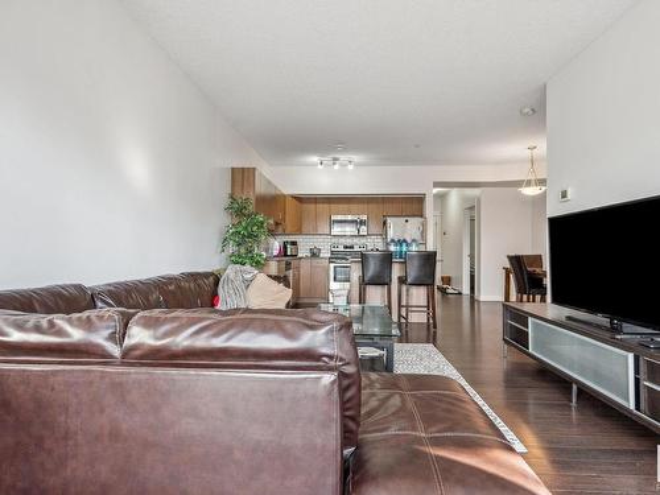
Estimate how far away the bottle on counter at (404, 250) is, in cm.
722.3
